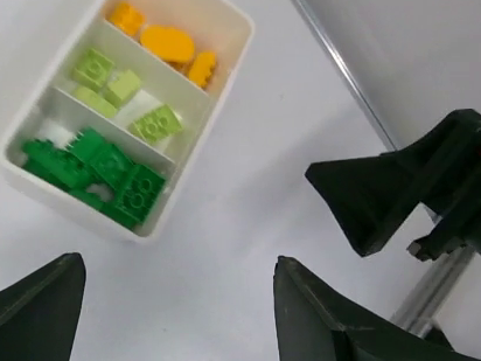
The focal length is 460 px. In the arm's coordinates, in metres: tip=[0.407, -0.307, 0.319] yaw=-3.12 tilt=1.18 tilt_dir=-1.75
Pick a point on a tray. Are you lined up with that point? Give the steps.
Tray: pixel (15, 146)
Going straight down, the gripper lands at: (40, 309)
Offset right in the picture ≈ -0.039 m
Offset up in the picture ≈ 0.126 m
Picture right, in the arm's axes = (cos(yaw), sin(yaw)) = (cos(-3.12), sin(-3.12)) = (-1.000, -0.022)
Picture up, in the arm's axes = (-sin(yaw), cos(yaw)) = (0.022, -1.000)
Move = offset right × picture right + offset up × picture up = -0.039 × (-1.000, -0.022) + 0.126 × (0.022, -1.000) = (0.042, -0.125) m
New position = tip + move = (0.407, -0.307) + (0.042, -0.125) = (0.449, -0.432) m
Length of the move = √(0.042² + (-0.125)²) = 0.132 m
Lined up (within 0.02 m)? 0.132 ≥ 0.02, so no
